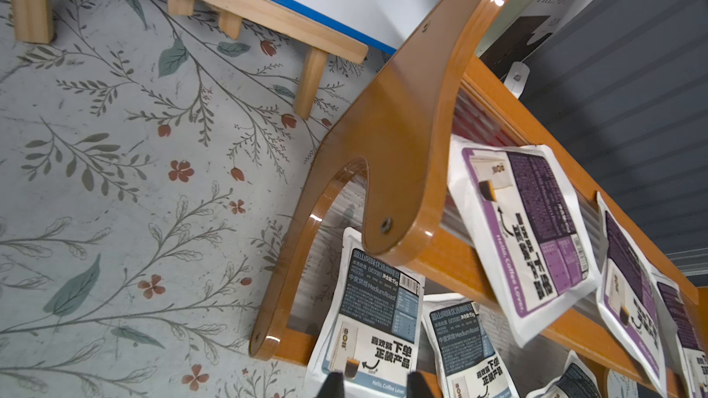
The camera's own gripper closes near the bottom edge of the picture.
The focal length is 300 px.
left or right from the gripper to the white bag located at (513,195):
right
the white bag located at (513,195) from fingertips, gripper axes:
right 3.0 inches, up 1.0 inches and forward 3.4 inches
